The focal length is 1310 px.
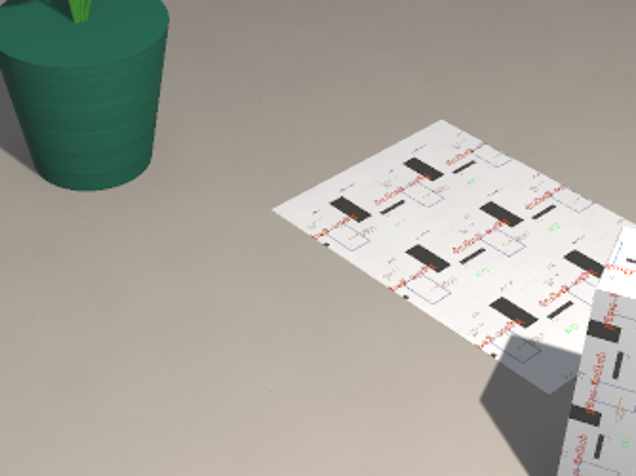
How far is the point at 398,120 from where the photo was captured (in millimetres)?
1217

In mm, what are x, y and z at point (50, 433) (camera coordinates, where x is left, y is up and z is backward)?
(185, -135, -893)

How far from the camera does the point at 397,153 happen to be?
117.4 centimetres

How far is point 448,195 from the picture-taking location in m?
1.125

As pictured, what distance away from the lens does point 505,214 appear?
1105 mm

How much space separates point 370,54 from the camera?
1.313 m

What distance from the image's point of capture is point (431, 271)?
1043 mm

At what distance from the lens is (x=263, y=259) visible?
1.050 m

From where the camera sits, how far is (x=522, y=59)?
1309mm

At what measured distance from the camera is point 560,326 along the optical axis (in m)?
0.993
